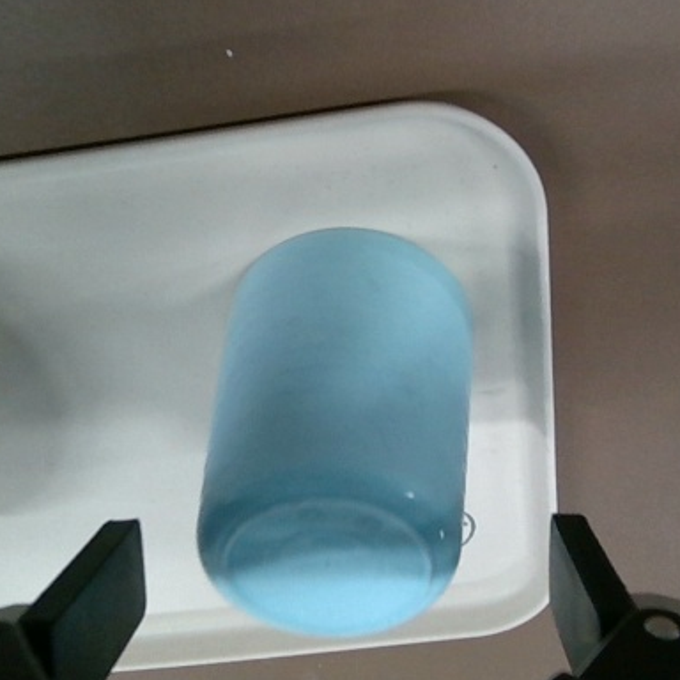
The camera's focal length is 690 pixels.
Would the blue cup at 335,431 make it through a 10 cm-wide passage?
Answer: Yes
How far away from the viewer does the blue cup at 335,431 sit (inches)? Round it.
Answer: Approximately 6 in.
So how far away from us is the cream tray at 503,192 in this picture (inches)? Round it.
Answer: About 8 in.
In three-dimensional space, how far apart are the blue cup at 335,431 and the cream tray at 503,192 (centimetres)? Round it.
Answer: 9 cm or so.
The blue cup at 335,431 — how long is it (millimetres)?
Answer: 104 mm, roughly.
